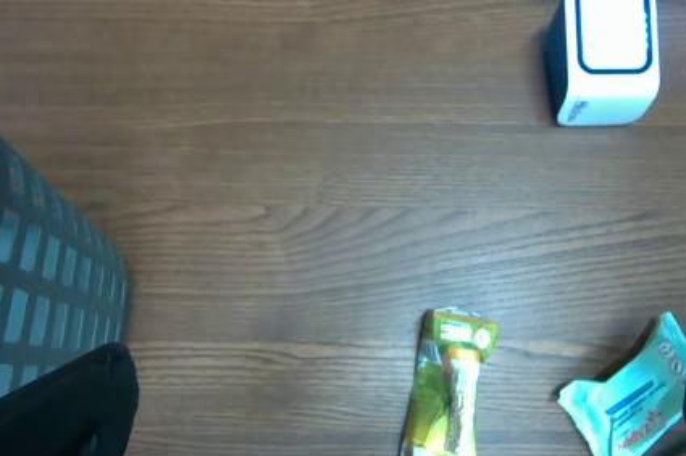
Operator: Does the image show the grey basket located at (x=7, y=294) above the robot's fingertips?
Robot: yes
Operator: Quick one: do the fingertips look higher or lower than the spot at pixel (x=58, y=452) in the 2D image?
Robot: higher
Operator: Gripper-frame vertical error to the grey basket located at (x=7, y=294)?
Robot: down by 8.9 cm
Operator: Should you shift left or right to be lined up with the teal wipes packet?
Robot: right
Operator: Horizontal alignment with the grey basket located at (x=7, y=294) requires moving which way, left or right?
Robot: left
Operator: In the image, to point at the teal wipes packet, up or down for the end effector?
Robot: down
